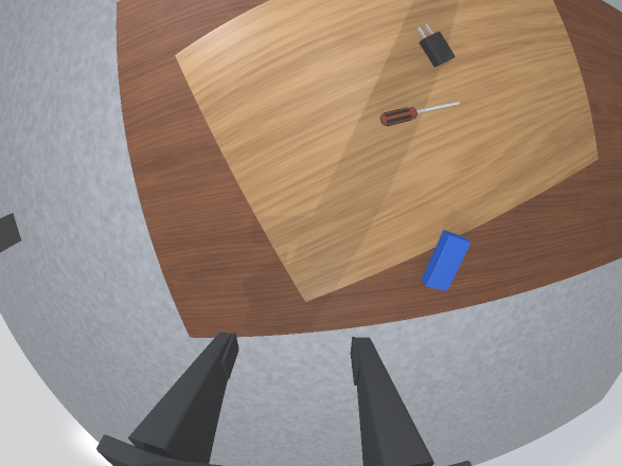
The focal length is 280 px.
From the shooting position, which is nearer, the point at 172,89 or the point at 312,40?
the point at 312,40

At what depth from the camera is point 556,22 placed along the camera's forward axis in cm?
24.4

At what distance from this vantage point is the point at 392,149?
1.142 feet

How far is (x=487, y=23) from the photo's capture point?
0.270 metres

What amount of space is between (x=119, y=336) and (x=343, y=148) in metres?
2.297

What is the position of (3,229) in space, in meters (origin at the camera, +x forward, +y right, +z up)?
(1.310, -2.555, 0.019)

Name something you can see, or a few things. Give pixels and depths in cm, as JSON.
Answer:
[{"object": "plug", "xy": [436, 47], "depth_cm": 27.2}, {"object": "screwdriver", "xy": [407, 114], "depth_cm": 31.5}, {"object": "block", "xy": [445, 261], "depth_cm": 37.4}]

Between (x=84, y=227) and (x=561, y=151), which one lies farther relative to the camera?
(x=84, y=227)

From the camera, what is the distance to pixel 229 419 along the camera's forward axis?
2047mm

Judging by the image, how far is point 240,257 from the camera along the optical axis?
1.345ft

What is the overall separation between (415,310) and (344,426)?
221.6 cm

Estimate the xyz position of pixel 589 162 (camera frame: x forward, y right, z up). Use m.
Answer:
(0.327, 0.523, 0.132)

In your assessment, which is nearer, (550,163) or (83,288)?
(550,163)

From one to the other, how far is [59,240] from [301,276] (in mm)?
2130

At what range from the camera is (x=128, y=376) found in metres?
1.940

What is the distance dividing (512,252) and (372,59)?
15.05 inches

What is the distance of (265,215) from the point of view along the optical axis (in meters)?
0.385

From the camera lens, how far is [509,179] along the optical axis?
352 mm
